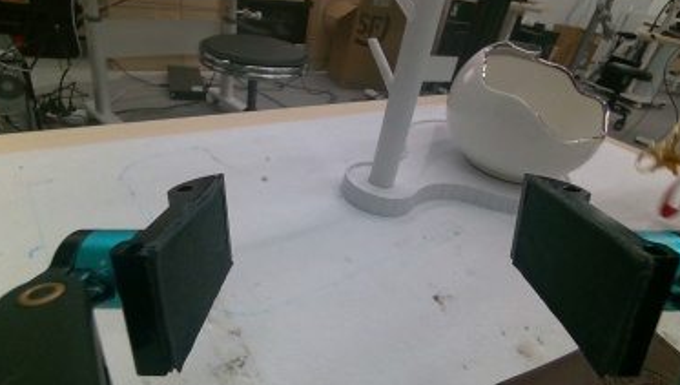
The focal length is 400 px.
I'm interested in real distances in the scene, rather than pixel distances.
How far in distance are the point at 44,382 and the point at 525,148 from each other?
1.078 feet

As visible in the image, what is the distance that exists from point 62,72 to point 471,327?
2443 mm

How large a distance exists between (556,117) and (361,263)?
0.262 m

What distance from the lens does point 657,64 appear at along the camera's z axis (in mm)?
3241

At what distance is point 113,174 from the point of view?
278 millimetres

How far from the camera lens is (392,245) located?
267mm

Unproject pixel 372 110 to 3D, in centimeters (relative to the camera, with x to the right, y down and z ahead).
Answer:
(4.1, -10.3, 50.1)

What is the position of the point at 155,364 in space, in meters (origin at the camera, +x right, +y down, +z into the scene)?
(-0.033, 0.031, 0.071)

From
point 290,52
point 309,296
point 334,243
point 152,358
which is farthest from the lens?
point 290,52

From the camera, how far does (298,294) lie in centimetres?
21.5

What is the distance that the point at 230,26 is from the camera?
6.713 ft

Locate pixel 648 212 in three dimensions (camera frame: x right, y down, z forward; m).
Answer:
(0.310, 0.020, 0.396)

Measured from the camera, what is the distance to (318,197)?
0.301 meters

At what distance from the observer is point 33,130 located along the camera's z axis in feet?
4.396

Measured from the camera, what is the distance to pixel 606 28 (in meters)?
3.608

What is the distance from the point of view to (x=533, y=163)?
1.054 ft

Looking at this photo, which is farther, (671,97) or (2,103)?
(671,97)

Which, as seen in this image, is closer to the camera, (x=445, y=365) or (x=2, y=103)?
(x=445, y=365)

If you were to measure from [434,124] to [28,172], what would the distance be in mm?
377

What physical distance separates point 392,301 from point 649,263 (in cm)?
16.7

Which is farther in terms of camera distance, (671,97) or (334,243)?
(671,97)

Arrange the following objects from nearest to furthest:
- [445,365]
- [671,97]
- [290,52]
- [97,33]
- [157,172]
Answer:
[445,365]
[157,172]
[290,52]
[97,33]
[671,97]
